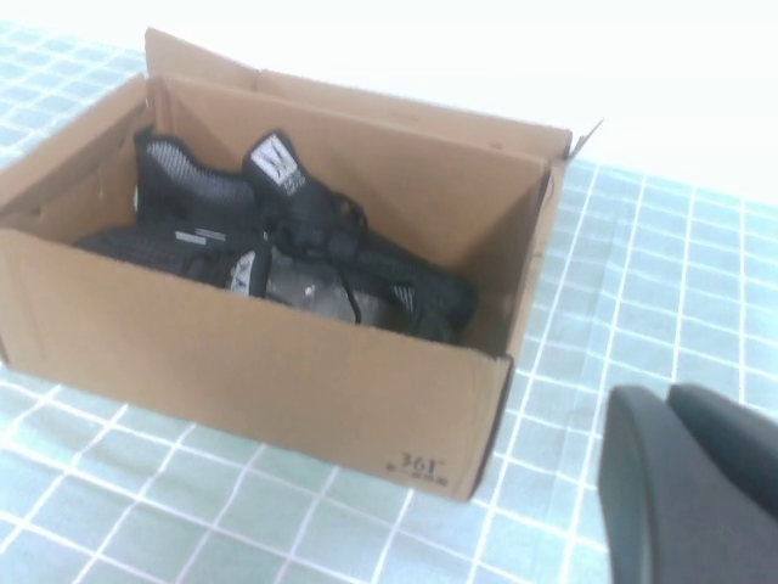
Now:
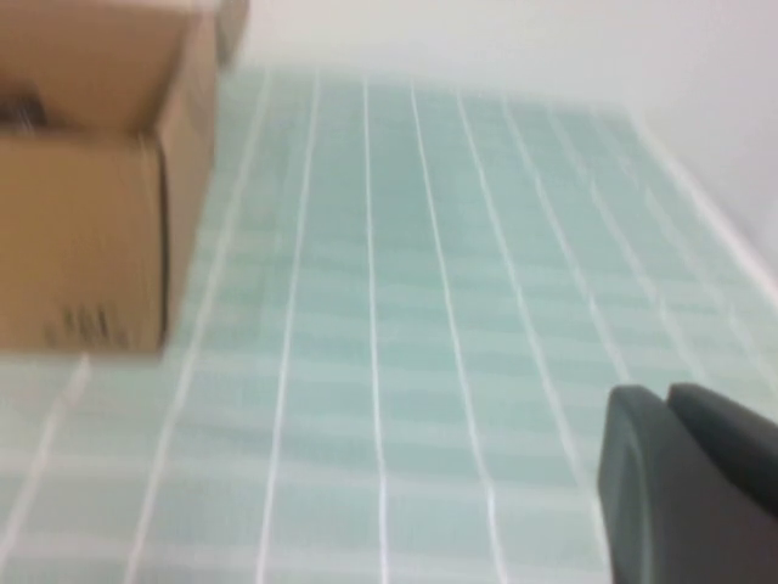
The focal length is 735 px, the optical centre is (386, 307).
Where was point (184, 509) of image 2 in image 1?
out of view
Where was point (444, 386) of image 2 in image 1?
out of view
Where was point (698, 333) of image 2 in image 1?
out of view
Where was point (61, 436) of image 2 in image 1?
[389, 560]
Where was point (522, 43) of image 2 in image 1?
out of view
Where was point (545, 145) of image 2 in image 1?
out of view
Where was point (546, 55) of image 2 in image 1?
out of view
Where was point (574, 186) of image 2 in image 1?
out of view
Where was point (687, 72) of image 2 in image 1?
out of view
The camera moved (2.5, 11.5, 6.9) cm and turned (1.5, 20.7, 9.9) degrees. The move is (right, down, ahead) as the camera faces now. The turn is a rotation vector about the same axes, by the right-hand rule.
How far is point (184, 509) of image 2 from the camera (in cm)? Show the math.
Match in image 1: out of view, so can't triangulate
Depth ≈ 32.7 cm
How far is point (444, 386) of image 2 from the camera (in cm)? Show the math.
Match in image 1: out of view, so can't triangulate
Depth ≈ 42.2 cm
